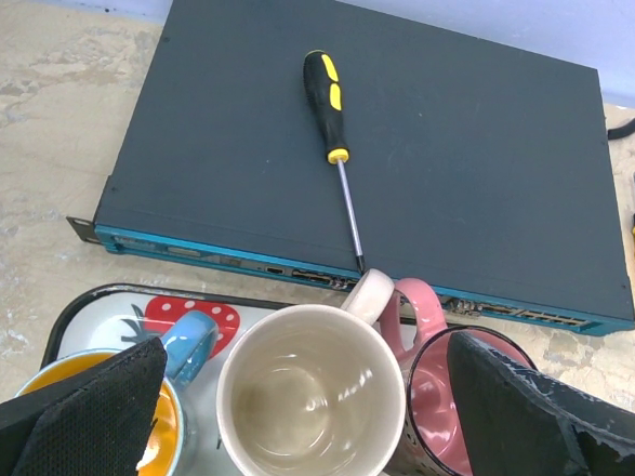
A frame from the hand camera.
<question>Which way would a fan aimed from the orange-inside cup at pixel (156, 464) at the pink cup at pixel (430, 454) push the air, left or right as seen by the camera? Answer in JSON.</question>
<answer>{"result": "right"}</answer>
<question>If you slide a card upward over the picture from the bottom, which of the pink cup at pixel (430, 454) or the blue-handled cup at pixel (190, 338) disappears later? Answer in JSON.</question>
<answer>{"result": "the blue-handled cup"}</answer>
<question>Were the pink cup at pixel (430, 454) swapped with the blue-handled cup at pixel (190, 338), would the pink cup at pixel (430, 454) move toward the right side of the frame? Answer in JSON.</question>
<answer>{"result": "no"}</answer>
<question>With 12 o'clock as straight ahead, which is closer to the direction of the tray at pixel (115, 316) for a viewer at the camera looking where it looks: 3 o'clock or 9 o'clock? Answer in JSON.</question>
<answer>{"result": "9 o'clock"}</answer>
<question>In an upside-down mirrored copy of this picture, flipped only top to bottom, which half holds the part of the tray at pixel (115, 316): left or right? Answer in JSON.</question>
<answer>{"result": "left"}</answer>
